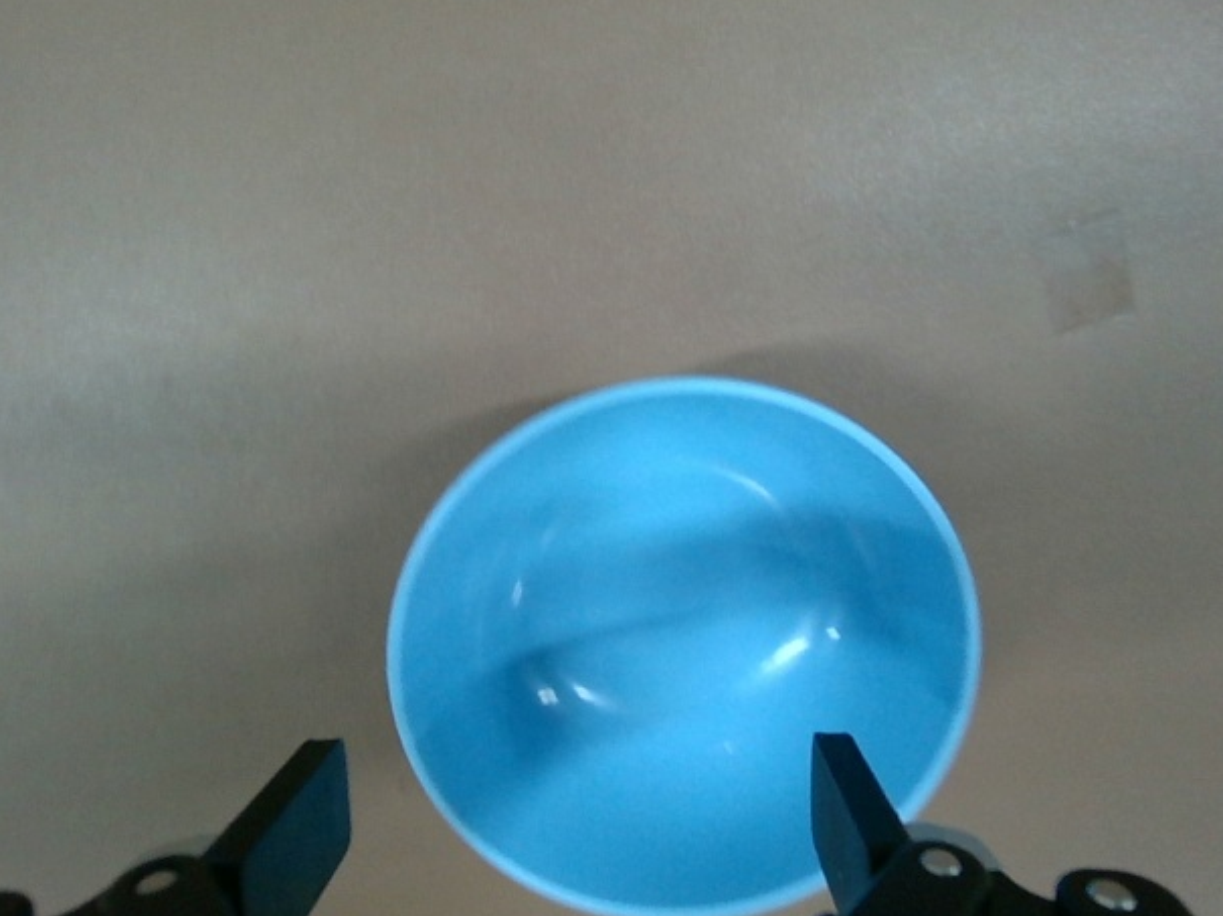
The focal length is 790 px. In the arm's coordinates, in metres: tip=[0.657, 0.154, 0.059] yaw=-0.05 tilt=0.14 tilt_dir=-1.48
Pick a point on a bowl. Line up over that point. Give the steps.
Bowl: at (684, 646)
Spot straight below the gripper: (592, 629)
Error right in the image ≈ 0.026 m
Error up in the image ≈ -0.006 m
Image right, in the arm's axes = (cos(yaw), sin(yaw)) = (cos(-0.05), sin(-0.05)) = (0.999, -0.050)
Image up, in the arm's axes = (-sin(yaw), cos(yaw)) = (0.050, 0.999)
Move = error right * image right + error up * image up = 0.026 * (0.999, -0.050) + (-0.006) * (0.050, 0.999) = (0.026, -0.007) m
Target = tip + move = (0.657, 0.154) + (0.026, -0.007) = (0.683, 0.147) m
Distance to move = sqrt(0.026^2 + (-0.007)^2) = 0.027 m
Lined up before moving (within 0.02 m)? 0.027 >= 0.02, so no
